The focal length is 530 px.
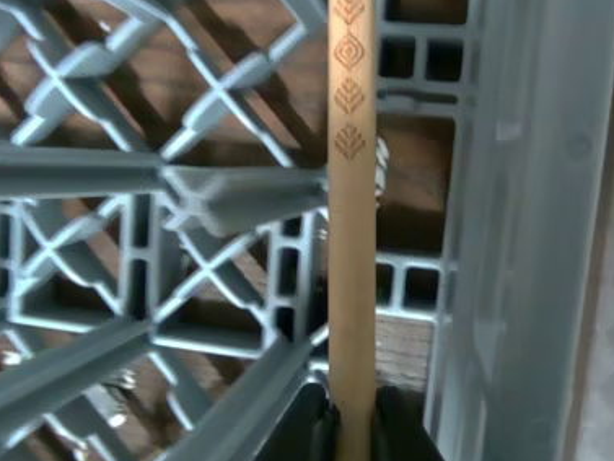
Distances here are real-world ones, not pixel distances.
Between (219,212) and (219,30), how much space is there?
10.1 centimetres

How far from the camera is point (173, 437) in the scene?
187mm

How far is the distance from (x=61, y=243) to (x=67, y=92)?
0.047 m

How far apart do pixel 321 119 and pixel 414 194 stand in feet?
0.120

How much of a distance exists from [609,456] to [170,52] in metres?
0.189

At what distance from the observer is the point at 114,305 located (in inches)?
7.00

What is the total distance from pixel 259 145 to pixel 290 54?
0.029 metres

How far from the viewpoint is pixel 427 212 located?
0.522 feet

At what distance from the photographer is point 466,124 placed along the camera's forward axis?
14.2 centimetres

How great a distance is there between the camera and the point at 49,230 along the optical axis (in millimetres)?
177

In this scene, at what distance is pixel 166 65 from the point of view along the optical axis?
0.563 feet

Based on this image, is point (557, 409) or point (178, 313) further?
point (178, 313)

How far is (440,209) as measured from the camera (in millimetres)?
158

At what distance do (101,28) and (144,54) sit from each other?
0.066ft

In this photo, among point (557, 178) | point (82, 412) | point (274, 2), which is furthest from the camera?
point (82, 412)

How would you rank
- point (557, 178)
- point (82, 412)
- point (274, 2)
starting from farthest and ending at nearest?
point (82, 412), point (274, 2), point (557, 178)

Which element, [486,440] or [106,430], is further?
[106,430]

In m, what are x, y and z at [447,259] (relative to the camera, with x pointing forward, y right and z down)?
(0.150, 0.040, 0.008)

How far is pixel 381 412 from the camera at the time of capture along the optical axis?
8.1 cm

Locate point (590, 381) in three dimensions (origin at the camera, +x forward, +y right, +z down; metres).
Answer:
(0.158, 0.089, 0.047)

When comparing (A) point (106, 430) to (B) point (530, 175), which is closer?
(B) point (530, 175)

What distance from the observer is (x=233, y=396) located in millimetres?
126

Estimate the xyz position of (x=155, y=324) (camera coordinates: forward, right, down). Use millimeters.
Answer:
(176, -48, 30)
